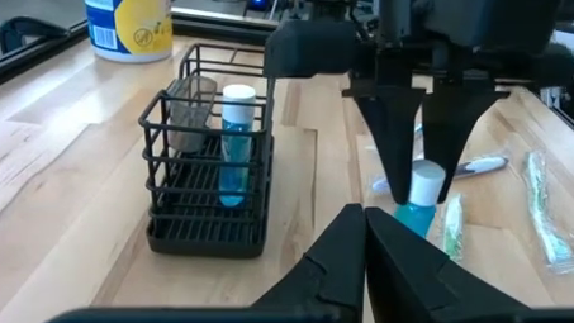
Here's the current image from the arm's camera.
Would a finger opening of 4 cm be wide enough for the white cap at (428, 174)? Answer: yep
What horizontal direction, left or right, takes the white cap at (428, 174) to the small blue bottle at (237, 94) in this picture? Answer: left
To be placed on the small blue bottle, does the white cap at (428, 174) have to go down or up in the frame? Answer: up
